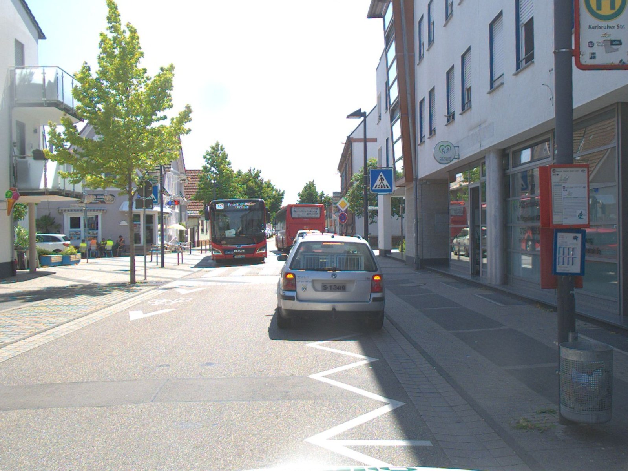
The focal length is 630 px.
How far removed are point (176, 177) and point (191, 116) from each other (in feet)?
109

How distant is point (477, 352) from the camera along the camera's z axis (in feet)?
26.1

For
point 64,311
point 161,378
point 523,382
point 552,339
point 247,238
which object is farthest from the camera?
point 247,238

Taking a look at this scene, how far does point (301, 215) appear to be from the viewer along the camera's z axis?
132 ft

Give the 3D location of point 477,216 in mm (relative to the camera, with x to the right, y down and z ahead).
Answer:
(5320, -579, 20522)

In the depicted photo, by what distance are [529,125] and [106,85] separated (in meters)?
13.6

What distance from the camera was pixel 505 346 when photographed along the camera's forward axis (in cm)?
817

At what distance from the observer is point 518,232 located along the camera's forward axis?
14.6m

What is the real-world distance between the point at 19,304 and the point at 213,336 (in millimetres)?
7967

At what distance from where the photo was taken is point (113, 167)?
19.2m

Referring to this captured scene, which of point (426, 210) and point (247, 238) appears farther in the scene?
point (247, 238)

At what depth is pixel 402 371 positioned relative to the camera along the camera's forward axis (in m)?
7.07

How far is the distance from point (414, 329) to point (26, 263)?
22.2 metres

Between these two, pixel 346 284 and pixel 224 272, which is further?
pixel 224 272

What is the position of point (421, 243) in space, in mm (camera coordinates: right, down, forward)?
(3971, 276, 23230)

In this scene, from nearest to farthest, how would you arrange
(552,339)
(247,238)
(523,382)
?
(523,382) → (552,339) → (247,238)

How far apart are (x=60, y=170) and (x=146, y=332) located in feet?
46.9

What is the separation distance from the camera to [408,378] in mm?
6771

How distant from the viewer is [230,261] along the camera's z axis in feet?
103

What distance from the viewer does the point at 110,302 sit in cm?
1497

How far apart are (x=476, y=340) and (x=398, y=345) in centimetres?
109

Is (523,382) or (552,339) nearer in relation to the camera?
(523,382)

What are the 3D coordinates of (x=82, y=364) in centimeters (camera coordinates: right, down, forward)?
(-278, 148, 771)
